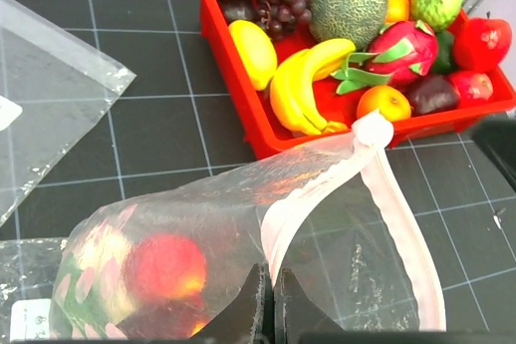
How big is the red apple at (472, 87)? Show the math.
True span ≈ 5.4 cm
Edges: (467, 71), (478, 104)
Span in pixels = sqrt((478 - 467)^2 + (104 - 71)^2) = 35 px
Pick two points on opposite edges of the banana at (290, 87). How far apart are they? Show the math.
True span ≈ 9.5 cm
Edges: (286, 59), (297, 131)
Span in pixels = sqrt((297 - 286)^2 + (131 - 59)^2) = 73 px
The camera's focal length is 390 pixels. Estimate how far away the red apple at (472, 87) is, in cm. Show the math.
Distance = focal length * true span / span in pixels = 390 * 5.4 / 35 = 60.2 cm
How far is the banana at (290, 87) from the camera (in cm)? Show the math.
Distance = focal length * true span / span in pixels = 390 * 9.5 / 73 = 50.8 cm
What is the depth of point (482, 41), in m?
0.557
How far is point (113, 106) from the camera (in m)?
0.467
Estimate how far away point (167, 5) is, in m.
0.549
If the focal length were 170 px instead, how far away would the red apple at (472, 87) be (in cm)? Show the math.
Distance = focal length * true span / span in pixels = 170 * 5.4 / 35 = 26.2 cm
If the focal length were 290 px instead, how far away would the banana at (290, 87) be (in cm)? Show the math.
Distance = focal length * true span / span in pixels = 290 * 9.5 / 73 = 37.7 cm
